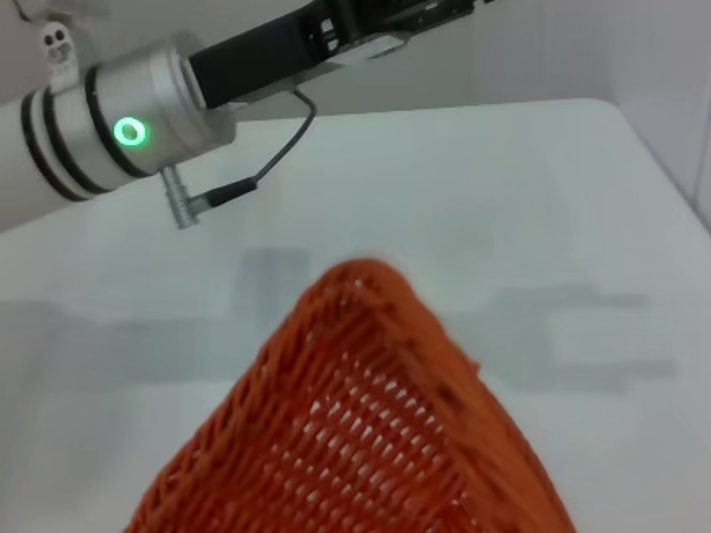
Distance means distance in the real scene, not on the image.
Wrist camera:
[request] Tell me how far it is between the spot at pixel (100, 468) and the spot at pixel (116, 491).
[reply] 21 mm
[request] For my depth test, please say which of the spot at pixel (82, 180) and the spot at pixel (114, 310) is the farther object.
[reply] I think the spot at pixel (114, 310).
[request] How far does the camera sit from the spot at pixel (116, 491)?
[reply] It's about 516 mm away.
